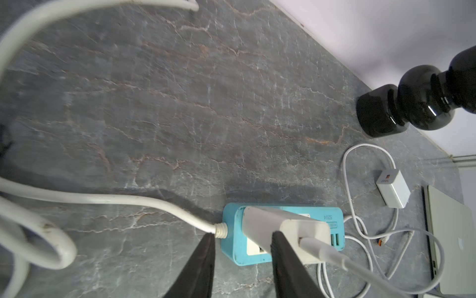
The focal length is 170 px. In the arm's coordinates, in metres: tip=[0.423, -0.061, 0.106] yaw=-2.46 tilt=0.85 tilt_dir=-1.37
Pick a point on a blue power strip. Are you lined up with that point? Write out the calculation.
Blue power strip: pixel (235, 245)
Spot straight below the gripper: (239, 241)
Gap right in the image ≈ 0.028 m, ignoring height (the point only appears left of the landing spot because of the viewpoint)
Gap up in the image ≈ -0.018 m
Image right, in the arm's axes = (cos(yaw), sin(yaw)) = (cos(-2.46), sin(-2.46)) = (-0.777, -0.630)
Image up, in the arm's axes = (-sin(yaw), cos(yaw)) = (0.630, -0.777)
Move = gap right · image right + gap up · image up = 0.028 · (-0.777, -0.630) + (-0.018) · (0.630, -0.777) = (-0.033, -0.004) m
Goal = tip + move = (0.423, -0.061) + (-0.033, -0.004) = (0.390, -0.065) m
Length of the move = √((-0.033)² + (-0.004)²) = 0.033 m
Lined up (within 0.02 m)? 0.033 ≥ 0.02, so no
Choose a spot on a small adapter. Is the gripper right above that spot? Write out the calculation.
Small adapter: pixel (392, 185)
Spot straight below the gripper: (239, 241)
Gap right in the image ≈ 0.342 m
Gap up in the image ≈ 0.038 m
Image right, in the arm's axes = (cos(yaw), sin(yaw)) = (cos(-2.46), sin(-2.46)) = (-0.777, -0.630)
Image up, in the arm's axes = (-sin(yaw), cos(yaw)) = (0.630, -0.777)
Move = gap right · image right + gap up · image up = 0.342 · (-0.777, -0.630) + 0.038 · (0.630, -0.777) = (-0.242, -0.245) m
Goal = tip + move = (0.423, -0.061) + (-0.242, -0.245) = (0.181, -0.306) m
Length of the move = √((-0.242)² + (-0.245)²) = 0.344 m
Lined up (within 0.02 m)? 0.344 ≥ 0.02, so no
